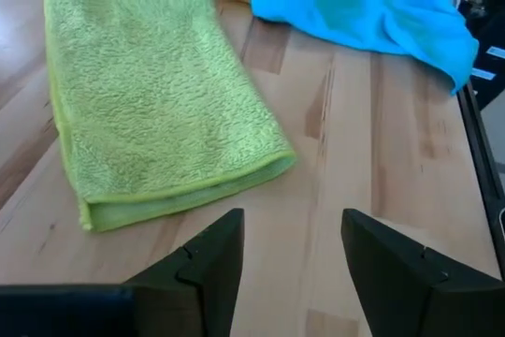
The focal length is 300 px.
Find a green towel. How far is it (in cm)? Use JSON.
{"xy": [173, 140], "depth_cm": 21.0}
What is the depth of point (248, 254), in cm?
17.7
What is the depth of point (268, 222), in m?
0.191
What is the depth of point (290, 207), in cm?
20.0
